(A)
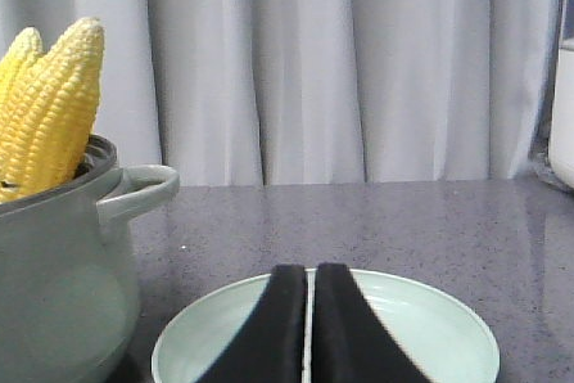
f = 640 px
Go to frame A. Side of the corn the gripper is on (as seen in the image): right
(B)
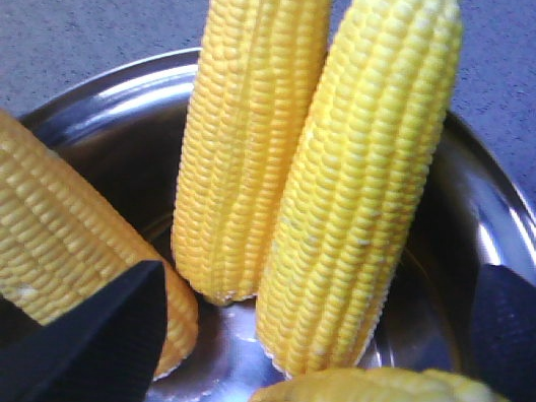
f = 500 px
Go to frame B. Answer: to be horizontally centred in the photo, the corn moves right.
